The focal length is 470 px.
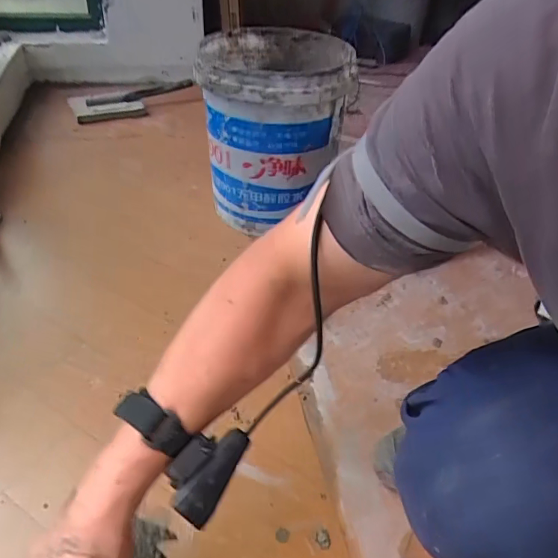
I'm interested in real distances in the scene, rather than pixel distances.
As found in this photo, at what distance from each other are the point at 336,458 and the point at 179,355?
347 mm

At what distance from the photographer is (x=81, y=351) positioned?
70.2cm

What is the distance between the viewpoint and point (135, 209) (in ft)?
3.32

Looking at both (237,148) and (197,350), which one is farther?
(237,148)

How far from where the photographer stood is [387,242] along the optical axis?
26.6 centimetres

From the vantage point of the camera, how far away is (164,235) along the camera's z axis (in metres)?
0.95

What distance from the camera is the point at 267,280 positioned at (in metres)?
0.33

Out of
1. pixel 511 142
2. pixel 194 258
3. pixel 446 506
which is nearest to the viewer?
pixel 511 142

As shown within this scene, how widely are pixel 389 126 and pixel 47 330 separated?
662 mm

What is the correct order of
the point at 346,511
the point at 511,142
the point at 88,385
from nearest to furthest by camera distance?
the point at 511,142
the point at 346,511
the point at 88,385

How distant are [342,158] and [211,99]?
579 millimetres

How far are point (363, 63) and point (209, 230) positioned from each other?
134.1 centimetres

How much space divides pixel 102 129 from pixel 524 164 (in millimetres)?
1310

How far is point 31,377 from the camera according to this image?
0.66m

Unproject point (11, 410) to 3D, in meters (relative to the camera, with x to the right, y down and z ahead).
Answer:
(-0.352, 0.173, 0.617)

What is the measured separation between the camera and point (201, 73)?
786 mm

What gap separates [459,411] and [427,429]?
0.069ft

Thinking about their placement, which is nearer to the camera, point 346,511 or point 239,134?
point 346,511

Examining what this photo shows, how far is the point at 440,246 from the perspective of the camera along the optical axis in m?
0.27

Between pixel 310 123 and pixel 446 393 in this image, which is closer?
pixel 446 393

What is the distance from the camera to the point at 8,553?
0.49 meters

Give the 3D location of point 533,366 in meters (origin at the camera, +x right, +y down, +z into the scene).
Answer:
(0.141, 0.049, 0.259)

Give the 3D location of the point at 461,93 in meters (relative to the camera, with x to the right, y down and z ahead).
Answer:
(0.081, -0.082, 0.209)
